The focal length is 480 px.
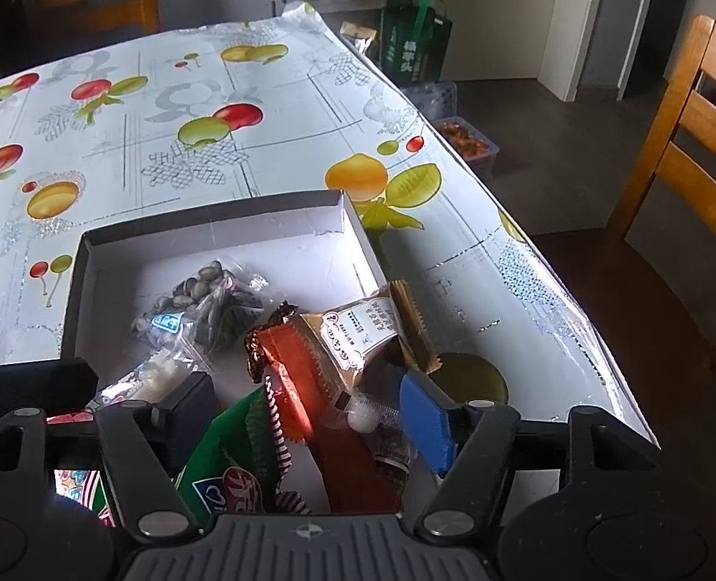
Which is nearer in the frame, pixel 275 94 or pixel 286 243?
pixel 286 243

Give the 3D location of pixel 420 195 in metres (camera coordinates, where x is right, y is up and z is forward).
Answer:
(0.050, 0.074, 0.377)

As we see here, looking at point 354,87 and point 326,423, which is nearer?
point 326,423

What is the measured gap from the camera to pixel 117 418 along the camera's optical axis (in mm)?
82

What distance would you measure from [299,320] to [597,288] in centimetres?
70.5

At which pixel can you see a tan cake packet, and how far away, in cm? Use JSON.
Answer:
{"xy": [363, 333], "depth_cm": 23.9}

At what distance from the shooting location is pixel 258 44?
58.8cm

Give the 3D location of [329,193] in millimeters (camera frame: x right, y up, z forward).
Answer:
(-19, 68, 337)

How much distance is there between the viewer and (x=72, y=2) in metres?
1.046

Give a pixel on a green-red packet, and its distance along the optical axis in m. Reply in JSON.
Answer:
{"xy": [233, 469], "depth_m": 0.160}

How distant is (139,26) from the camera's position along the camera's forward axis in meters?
1.190

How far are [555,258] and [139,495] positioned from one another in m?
0.873

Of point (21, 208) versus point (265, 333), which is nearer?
point (265, 333)

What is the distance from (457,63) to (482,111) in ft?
0.924

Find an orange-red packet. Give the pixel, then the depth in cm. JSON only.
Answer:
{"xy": [298, 379], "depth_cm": 24.3}

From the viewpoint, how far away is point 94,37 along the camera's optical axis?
1149mm

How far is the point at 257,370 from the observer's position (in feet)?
0.847

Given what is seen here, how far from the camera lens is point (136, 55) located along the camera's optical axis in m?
0.576

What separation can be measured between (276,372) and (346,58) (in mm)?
413

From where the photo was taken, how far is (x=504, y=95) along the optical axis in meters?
2.097

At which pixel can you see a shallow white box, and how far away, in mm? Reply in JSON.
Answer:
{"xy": [220, 227], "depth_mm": 332}
